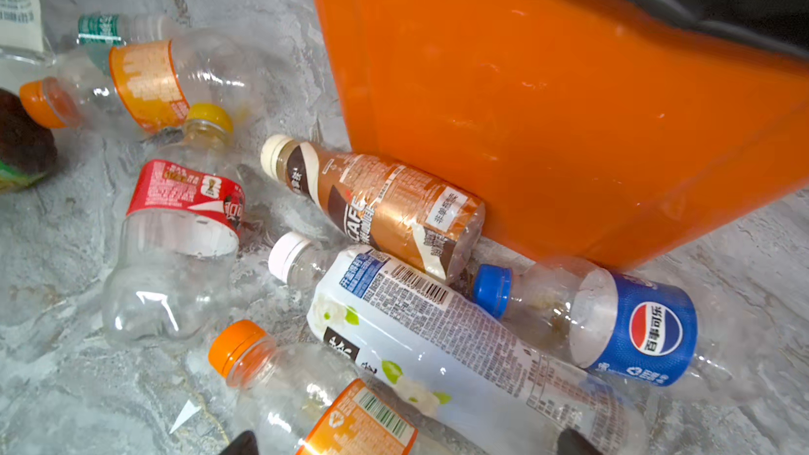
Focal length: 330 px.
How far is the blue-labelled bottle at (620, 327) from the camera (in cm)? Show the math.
True span ~ 5.2 cm
Edge pixels: (607, 371), (636, 277)
Span in the image = sqrt((636 - 607)**2 + (371 - 277)**2) = 98 px
Distance from the camera = focal length * true span / span in the image = 330 * 5.2 / 98 = 17.5 cm
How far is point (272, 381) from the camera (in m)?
0.16
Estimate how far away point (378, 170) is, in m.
0.20
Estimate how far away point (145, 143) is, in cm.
27.3
